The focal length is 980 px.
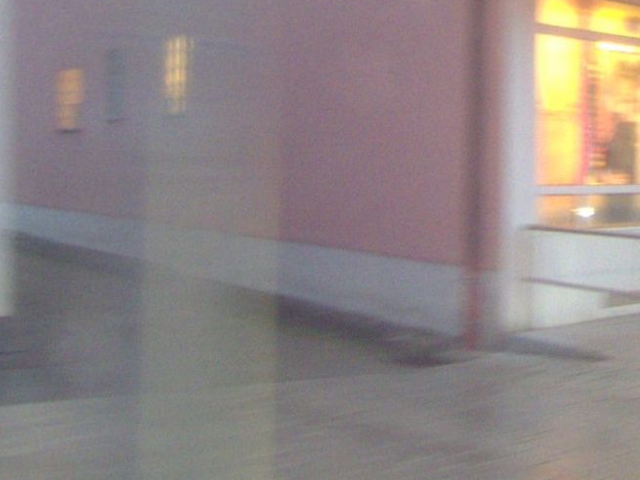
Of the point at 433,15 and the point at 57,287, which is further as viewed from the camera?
the point at 57,287

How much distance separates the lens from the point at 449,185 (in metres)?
8.67

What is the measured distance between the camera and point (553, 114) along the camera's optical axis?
9.02 metres

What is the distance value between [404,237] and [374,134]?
1063 mm

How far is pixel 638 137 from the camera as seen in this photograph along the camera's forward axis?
29.6 feet

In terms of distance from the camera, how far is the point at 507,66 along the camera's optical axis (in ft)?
26.2

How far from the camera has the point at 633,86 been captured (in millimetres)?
9006

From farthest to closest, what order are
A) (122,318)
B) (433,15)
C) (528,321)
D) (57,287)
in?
(57,287) → (122,318) → (433,15) → (528,321)

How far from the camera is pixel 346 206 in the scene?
9.98 meters

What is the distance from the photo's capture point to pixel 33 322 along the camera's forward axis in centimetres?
897

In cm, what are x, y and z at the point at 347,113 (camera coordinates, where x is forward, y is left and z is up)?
(992, -29, 124)

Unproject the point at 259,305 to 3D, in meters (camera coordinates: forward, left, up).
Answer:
(10.61, 0.64, -0.66)

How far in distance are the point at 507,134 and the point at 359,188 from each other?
215 centimetres

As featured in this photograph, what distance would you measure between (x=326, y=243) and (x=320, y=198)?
0.46 metres

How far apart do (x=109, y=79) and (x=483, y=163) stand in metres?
8.34

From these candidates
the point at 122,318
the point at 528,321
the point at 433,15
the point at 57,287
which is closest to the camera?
the point at 528,321

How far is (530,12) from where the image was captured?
803 cm

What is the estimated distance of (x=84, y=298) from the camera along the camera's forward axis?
1057 centimetres

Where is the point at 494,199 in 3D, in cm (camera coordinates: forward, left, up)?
(823, -149, 34)

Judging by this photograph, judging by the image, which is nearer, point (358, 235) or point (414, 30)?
point (414, 30)

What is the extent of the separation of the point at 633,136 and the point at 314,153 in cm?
335

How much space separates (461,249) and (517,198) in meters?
0.76
